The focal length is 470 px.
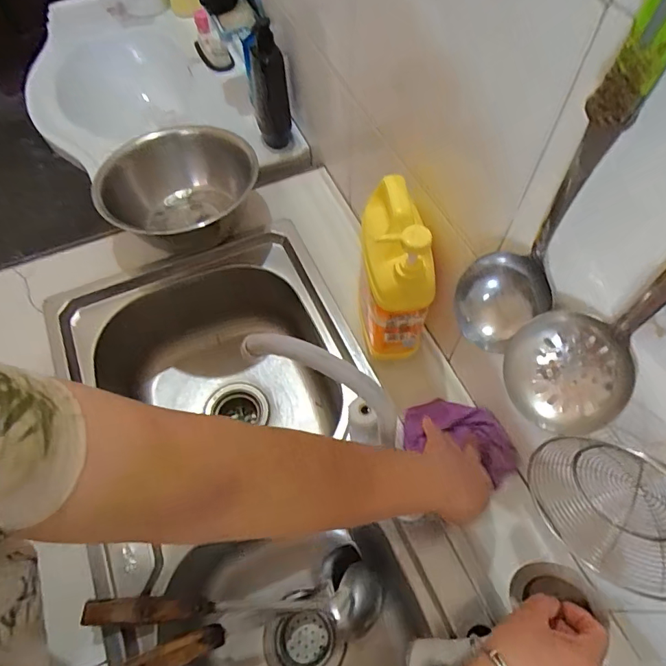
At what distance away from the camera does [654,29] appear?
0.22 meters

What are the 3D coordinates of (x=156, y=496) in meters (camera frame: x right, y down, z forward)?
(-0.104, 0.096, 0.278)

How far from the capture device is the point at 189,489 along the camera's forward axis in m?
0.29

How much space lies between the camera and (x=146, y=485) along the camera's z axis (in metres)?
0.28

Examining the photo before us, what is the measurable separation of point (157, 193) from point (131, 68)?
0.56 m

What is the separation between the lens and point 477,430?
0.59 meters

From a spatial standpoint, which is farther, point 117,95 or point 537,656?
point 117,95

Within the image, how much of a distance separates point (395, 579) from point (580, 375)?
426 millimetres

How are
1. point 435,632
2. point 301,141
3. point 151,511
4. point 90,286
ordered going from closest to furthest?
1. point 151,511
2. point 435,632
3. point 90,286
4. point 301,141

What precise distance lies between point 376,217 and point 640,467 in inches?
14.22

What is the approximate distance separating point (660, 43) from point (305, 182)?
66.0 cm

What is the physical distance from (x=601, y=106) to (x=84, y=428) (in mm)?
337

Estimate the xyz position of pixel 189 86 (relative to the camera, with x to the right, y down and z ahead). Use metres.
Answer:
(-0.346, -0.595, 1.140)

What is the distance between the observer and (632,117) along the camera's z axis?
0.26 meters

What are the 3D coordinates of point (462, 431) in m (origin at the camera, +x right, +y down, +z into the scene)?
(0.162, 0.123, 0.590)

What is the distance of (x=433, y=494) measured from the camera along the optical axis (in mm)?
400

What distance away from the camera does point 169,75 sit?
1.15 meters

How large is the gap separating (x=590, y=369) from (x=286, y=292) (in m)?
0.50

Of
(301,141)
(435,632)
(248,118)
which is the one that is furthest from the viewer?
(248,118)

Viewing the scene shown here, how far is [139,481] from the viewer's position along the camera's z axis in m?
0.27

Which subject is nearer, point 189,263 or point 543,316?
point 543,316

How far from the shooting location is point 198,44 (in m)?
1.06

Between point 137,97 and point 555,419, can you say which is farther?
point 137,97
